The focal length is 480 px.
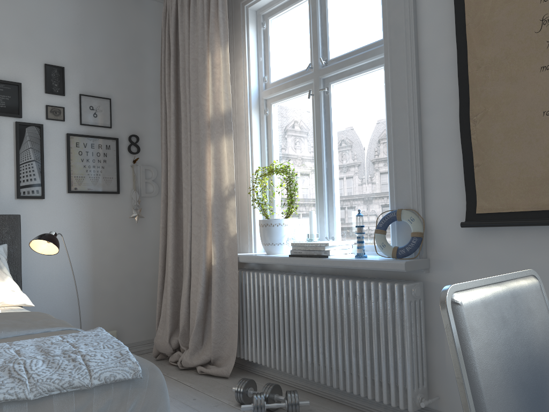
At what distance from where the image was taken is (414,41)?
83.6 inches

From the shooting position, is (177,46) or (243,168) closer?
(243,168)

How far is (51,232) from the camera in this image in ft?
8.90

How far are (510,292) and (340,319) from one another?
54.9 inches

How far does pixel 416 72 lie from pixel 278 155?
1154 millimetres

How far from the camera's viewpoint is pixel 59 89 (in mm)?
3285

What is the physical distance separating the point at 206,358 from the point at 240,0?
233cm

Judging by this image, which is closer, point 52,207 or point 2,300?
point 2,300

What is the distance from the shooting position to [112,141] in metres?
3.51

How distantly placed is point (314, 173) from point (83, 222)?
1701 millimetres

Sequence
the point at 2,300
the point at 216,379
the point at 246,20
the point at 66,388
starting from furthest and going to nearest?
1. the point at 246,20
2. the point at 216,379
3. the point at 2,300
4. the point at 66,388

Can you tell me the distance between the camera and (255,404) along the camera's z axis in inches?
86.8

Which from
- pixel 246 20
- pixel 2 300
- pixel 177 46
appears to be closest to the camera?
pixel 2 300

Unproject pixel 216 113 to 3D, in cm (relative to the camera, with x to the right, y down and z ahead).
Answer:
(-36, -63, 296)

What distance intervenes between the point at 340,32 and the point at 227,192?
113cm

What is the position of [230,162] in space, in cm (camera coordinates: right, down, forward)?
(-27, -32, 289)

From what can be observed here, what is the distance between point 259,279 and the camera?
279 cm

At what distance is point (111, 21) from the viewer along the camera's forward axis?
3.55 meters

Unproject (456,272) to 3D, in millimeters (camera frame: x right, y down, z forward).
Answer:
(768, 245, 2006)

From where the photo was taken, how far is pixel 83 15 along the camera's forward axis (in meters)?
3.42

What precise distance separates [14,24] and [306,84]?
1986 millimetres

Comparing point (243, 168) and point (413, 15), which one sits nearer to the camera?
point (413, 15)

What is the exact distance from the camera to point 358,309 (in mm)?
2228
